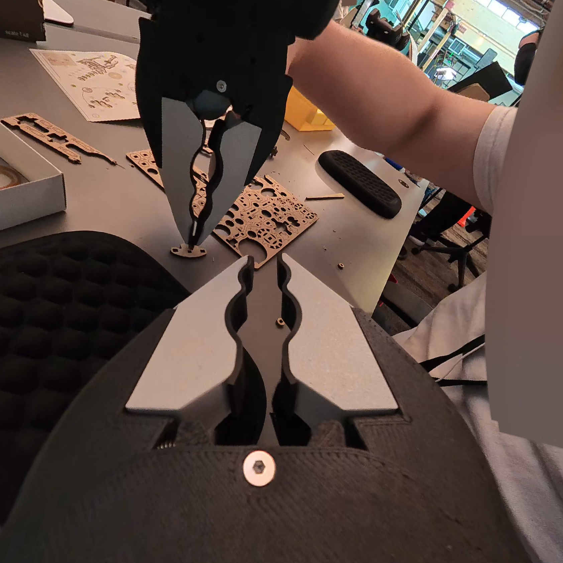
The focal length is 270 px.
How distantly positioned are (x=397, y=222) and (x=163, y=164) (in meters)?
0.455

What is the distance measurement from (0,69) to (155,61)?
26.1 cm

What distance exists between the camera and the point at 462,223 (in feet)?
11.003

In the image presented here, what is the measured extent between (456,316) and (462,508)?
1.106ft

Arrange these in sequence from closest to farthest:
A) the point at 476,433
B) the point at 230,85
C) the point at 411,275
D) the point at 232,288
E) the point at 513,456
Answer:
the point at 232,288
the point at 230,85
the point at 513,456
the point at 476,433
the point at 411,275

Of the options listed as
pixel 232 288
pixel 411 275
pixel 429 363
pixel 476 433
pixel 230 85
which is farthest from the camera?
pixel 411 275

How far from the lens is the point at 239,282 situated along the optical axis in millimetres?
108

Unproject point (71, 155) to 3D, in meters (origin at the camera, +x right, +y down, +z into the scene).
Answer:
(-0.187, -0.112, 0.228)

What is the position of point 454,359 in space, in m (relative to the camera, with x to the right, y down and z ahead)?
(0.178, 0.080, 0.289)

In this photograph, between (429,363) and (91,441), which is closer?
(91,441)

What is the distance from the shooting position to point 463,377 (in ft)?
0.877

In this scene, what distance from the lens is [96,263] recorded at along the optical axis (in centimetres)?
16.4

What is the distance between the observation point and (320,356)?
7.8 centimetres

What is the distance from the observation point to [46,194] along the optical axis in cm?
17.4

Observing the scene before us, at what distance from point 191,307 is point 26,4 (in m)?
0.448

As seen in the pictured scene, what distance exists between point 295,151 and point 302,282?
461 mm

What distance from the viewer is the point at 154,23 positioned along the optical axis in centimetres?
13.5

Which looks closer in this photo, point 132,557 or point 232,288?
point 132,557

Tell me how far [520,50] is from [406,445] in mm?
2694

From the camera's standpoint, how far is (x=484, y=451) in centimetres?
22.0

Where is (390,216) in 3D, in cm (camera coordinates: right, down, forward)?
(19.8, -12.0, 50.8)

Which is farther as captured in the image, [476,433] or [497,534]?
[476,433]

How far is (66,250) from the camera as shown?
0.160 meters
